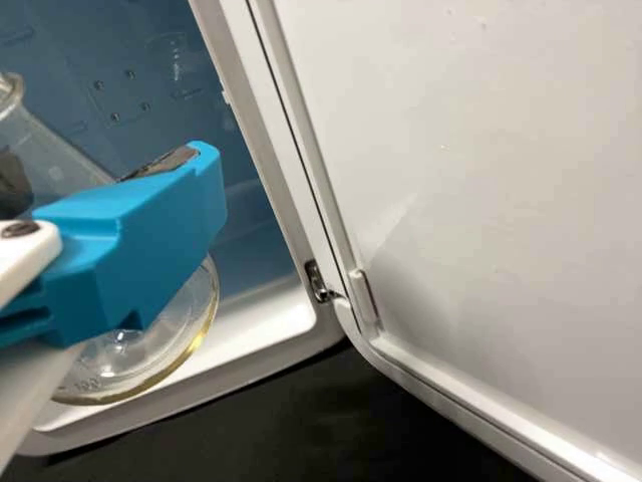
Check whether the distance from the camera to the point at (485, 366) is below 20 inches. Yes or no? yes
Does the point at (429, 305) appear closer to the camera than the point at (208, 415) in this picture? Yes or no? yes
Give me the depth of the point at (208, 435). Tell me briefly. 12 inches, roughly.
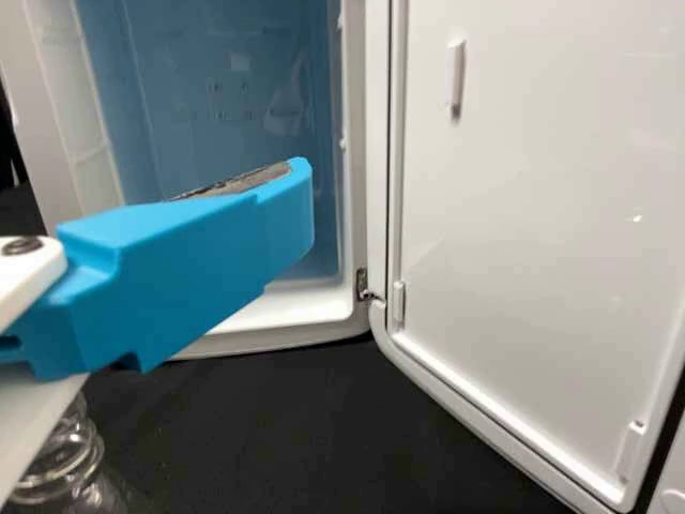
Check whether the distance from the camera to the point at (58, 155) is below 10 inches. Yes or no? no
Does the point at (118, 167) appear closer to the camera than the point at (80, 431) in this picture? Yes or no? no
Give me the depth of the point at (641, 436). Tell me briefly. 9 inches, roughly.
